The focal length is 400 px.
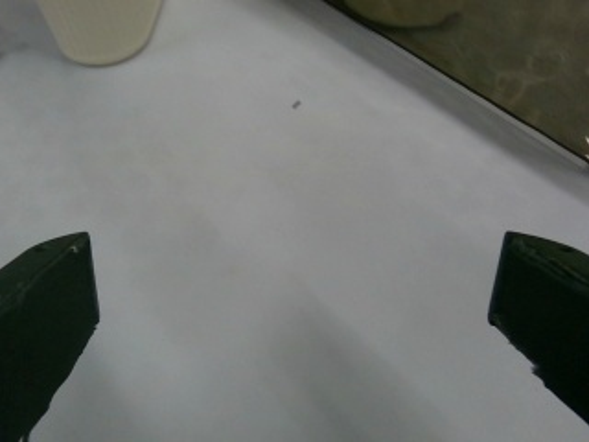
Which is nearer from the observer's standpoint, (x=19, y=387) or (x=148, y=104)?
(x=19, y=387)

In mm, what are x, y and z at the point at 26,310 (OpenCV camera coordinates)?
(-43, 14, 60)

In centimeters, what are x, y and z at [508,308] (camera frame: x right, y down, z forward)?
(4.2, 1.7, 8.3)

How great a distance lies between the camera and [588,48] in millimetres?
164

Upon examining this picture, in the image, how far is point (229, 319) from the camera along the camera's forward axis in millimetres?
151

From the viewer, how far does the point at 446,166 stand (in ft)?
0.627

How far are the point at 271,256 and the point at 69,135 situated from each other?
4.91 inches

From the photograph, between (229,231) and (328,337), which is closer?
(328,337)

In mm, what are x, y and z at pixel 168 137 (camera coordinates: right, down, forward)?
(-63, -42, 196)

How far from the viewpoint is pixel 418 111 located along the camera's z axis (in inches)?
8.22

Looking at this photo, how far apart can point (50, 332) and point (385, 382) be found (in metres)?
0.112

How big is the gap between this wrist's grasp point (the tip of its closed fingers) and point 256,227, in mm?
61

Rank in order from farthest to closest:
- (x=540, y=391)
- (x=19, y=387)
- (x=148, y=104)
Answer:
(x=148, y=104) > (x=540, y=391) > (x=19, y=387)

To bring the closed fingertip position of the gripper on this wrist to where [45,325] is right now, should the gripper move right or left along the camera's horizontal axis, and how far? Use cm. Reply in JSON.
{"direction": "left", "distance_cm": 4.0}

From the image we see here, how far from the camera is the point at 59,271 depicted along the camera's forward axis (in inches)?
2.70

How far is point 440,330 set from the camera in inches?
6.00

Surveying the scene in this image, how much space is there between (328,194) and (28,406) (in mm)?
140

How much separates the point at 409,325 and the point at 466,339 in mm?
20

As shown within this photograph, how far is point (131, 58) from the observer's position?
8.91 inches

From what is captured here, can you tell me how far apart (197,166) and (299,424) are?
118 millimetres

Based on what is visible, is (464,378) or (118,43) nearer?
(464,378)

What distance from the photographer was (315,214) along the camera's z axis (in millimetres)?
176

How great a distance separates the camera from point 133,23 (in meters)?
0.215

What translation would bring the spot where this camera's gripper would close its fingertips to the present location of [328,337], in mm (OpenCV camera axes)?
(14, 37, 36)

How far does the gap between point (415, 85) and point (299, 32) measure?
7.7 cm

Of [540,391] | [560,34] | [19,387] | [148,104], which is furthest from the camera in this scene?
[148,104]

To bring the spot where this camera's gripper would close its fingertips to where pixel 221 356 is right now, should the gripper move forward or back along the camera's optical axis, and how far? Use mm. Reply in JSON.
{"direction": "forward", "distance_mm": 31}
